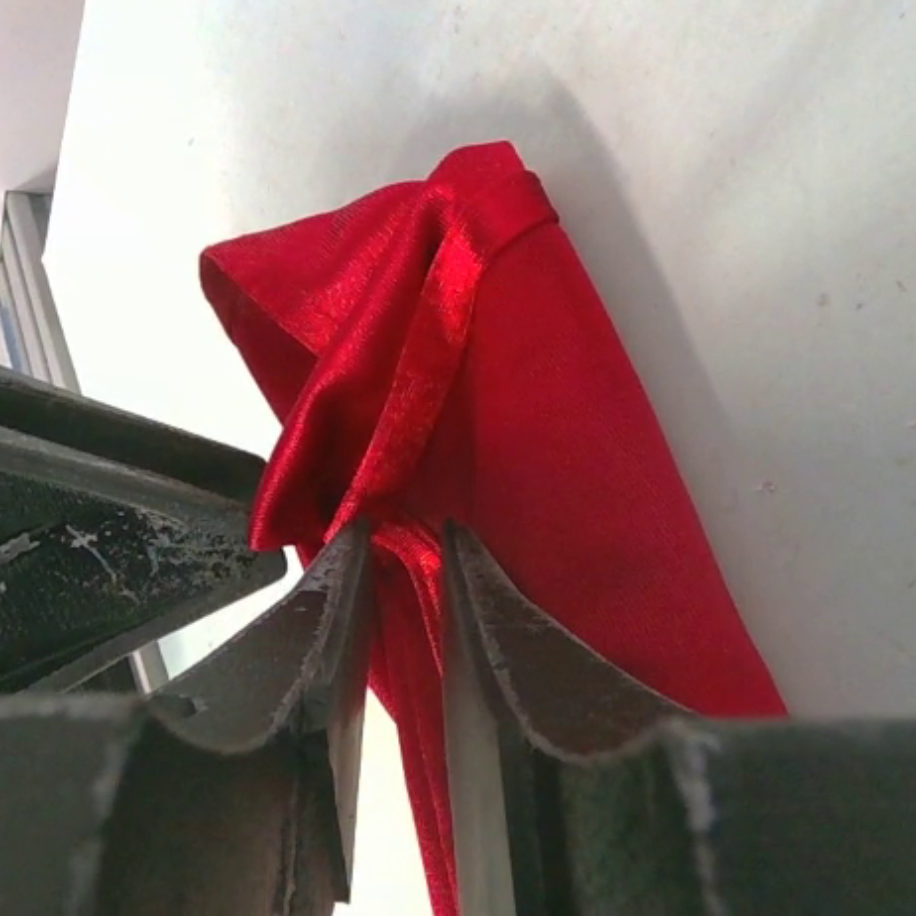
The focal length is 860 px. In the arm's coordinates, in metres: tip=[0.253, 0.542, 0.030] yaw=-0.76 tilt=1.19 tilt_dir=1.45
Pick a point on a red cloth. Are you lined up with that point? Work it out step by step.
Red cloth: pixel (409, 310)
Going straight down, the gripper lands at: (469, 530)
Gap right in the picture: about 0.014 m, ignoring height (the point only appears left of the landing spot because of the viewpoint)
Gap up in the picture: about 0.037 m
Picture right, in the arm's axes = (cos(yaw), sin(yaw)) = (cos(-0.76), sin(-0.76)) = (0.725, -0.689)
Picture up, in the arm's axes = (-sin(yaw), cos(yaw)) = (0.689, 0.725)
Move = gap right * picture right + gap up * picture up = 0.014 * (0.725, -0.689) + 0.037 * (0.689, 0.725) = (0.036, 0.017) m
Goal = tip + move = (0.253, 0.542) + (0.036, 0.017) = (0.289, 0.559) m
Distance to move = sqrt(0.036^2 + 0.017^2) = 0.040 m
Lined up (within 0.02 m)? 0.040 >= 0.02, so no
